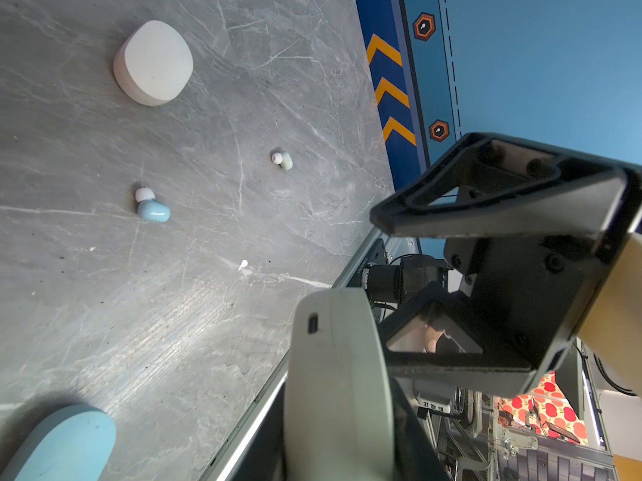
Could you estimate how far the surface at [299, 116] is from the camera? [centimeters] 38.9cm
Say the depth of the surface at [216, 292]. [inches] 11.0in
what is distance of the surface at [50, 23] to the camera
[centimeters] 18.7cm
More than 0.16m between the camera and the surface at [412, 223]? No
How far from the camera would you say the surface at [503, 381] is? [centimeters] 12.9cm
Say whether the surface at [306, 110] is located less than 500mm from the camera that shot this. Yes
